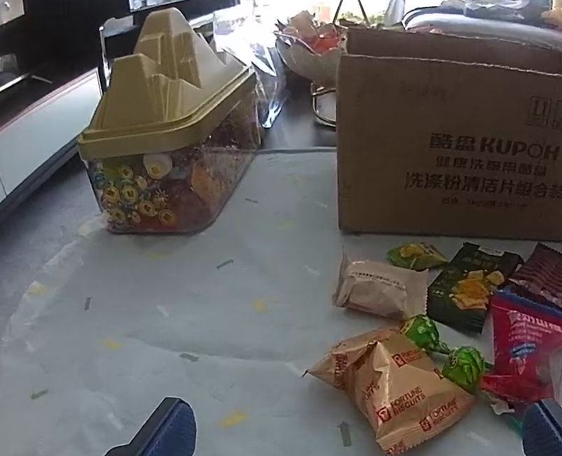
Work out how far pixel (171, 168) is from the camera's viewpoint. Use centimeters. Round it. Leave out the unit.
35
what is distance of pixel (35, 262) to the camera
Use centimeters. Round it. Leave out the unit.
117
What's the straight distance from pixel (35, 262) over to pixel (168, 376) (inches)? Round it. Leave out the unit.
45
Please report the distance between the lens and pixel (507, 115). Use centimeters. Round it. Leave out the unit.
27
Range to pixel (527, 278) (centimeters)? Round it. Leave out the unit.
26
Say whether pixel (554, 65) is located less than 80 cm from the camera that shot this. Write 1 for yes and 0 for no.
1
